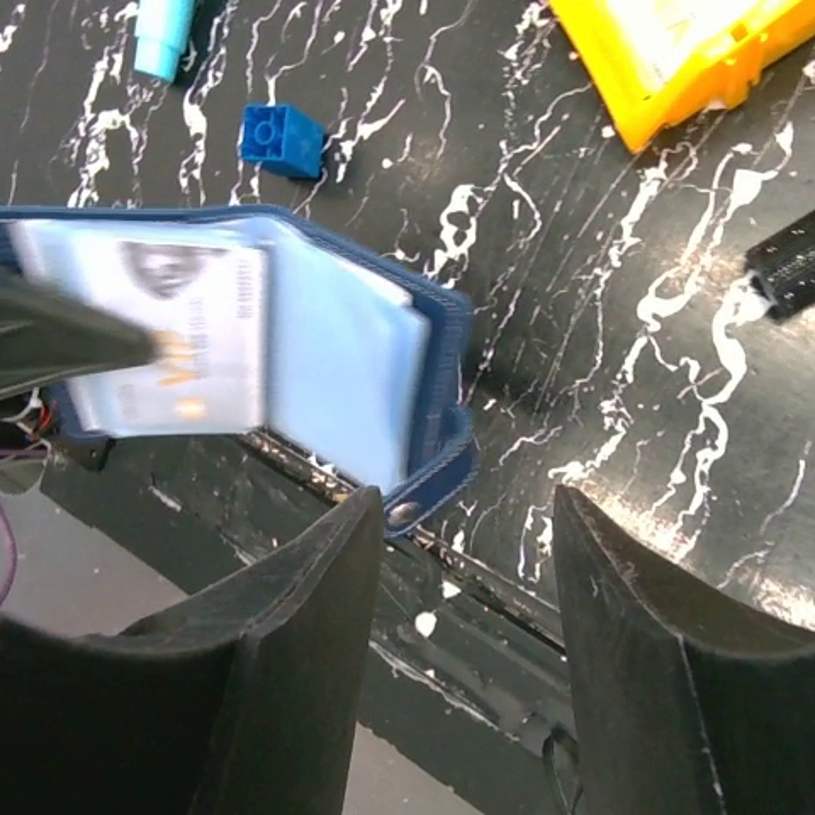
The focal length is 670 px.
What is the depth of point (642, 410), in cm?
36.7
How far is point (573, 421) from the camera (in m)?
0.381
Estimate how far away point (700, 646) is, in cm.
6.3
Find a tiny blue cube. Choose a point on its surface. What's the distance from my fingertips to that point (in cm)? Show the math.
Where the fingertips would meet: at (466, 503), depth: about 14.9 cm
Tiny blue cube: at (281, 136), depth: about 39.6 cm
Forward = object depth - fingertip depth = 39.6 - 14.9 = 24.7 cm
Right of the fingertips: about -11.3 cm
Down from the fingertips: about -18.6 cm
Straight-line distance = sqrt(forward^2 + right^2 + down^2) = sqrt(24.7^2 + (-11.3)^2 + (-18.6)^2) = 32.9 cm
